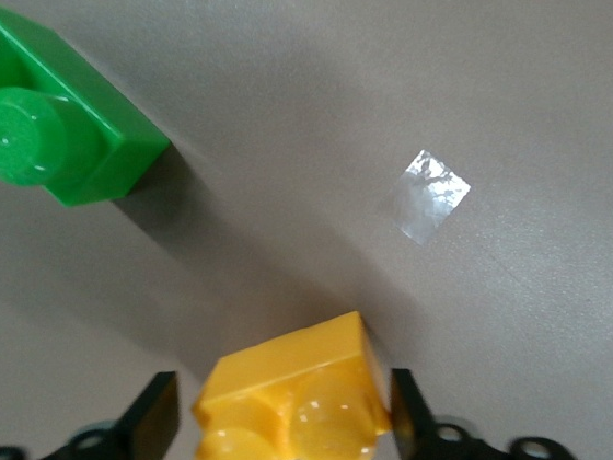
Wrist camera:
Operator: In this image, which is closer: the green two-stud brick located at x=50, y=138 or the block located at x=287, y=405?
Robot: the green two-stud brick
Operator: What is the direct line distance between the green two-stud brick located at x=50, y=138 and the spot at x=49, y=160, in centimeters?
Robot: 0.6 cm
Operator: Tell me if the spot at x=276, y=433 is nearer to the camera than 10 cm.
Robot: no
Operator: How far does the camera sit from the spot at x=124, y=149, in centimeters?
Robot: 13.9 cm
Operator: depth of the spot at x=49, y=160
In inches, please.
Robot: 4.6 in
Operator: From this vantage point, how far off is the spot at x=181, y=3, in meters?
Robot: 0.159 m
